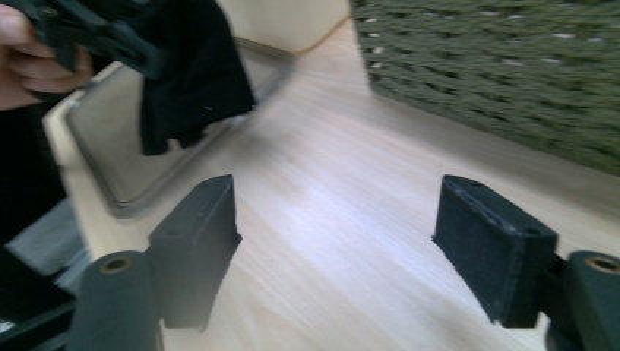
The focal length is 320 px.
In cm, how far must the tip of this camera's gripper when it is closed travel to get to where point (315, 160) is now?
10.2

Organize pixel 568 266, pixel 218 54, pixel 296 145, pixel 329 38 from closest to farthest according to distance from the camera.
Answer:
pixel 568 266, pixel 218 54, pixel 296 145, pixel 329 38

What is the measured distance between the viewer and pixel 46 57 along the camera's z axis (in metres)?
0.210

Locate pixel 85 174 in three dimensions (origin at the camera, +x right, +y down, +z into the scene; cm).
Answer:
(-21.8, 0.0, 30.7)

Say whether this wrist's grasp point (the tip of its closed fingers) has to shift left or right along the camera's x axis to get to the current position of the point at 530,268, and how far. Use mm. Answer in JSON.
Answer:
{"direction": "right", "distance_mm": 38}

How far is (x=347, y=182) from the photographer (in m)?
0.194

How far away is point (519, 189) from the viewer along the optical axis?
0.504 ft

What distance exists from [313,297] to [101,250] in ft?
0.575

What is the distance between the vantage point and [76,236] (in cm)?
131.4

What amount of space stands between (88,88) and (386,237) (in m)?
0.479

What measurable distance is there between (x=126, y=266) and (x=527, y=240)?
8.1 cm

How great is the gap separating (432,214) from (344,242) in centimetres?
4.8

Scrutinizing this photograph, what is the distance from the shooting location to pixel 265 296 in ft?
0.557

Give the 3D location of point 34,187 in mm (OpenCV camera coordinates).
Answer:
(-1063, 52, 1217)

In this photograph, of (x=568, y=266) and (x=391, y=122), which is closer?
(x=568, y=266)

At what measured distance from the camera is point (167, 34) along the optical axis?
18.8 cm

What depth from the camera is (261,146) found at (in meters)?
0.241

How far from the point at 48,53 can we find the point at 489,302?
0.265 m

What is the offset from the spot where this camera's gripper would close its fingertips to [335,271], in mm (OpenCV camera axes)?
(5, 43, 51)

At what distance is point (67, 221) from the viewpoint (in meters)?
1.399

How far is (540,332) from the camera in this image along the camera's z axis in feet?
0.363

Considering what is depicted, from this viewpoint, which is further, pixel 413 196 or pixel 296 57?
pixel 296 57

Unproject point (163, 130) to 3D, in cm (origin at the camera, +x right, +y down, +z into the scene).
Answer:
(-9.4, -2.8, 20.3)

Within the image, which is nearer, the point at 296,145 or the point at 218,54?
the point at 218,54

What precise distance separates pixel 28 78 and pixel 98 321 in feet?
0.887

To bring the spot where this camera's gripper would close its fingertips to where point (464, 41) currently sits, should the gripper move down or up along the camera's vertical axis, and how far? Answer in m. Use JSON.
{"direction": "up", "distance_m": 0.069}

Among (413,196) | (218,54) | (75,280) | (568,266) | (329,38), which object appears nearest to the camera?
(568,266)
